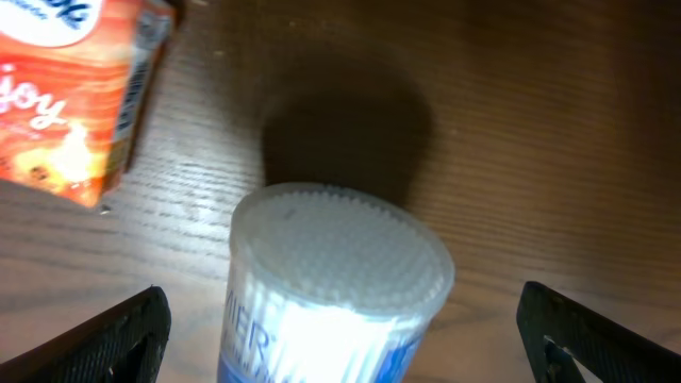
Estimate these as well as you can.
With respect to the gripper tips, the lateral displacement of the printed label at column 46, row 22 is 8.2 cm to the left.
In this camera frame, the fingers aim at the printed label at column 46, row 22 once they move up.
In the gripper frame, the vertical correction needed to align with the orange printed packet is 6.8 cm up.
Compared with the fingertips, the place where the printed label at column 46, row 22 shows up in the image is higher.
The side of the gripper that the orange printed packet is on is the left.
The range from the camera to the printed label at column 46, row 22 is 9.7 cm.
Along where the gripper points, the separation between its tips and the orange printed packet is 3.6 cm.
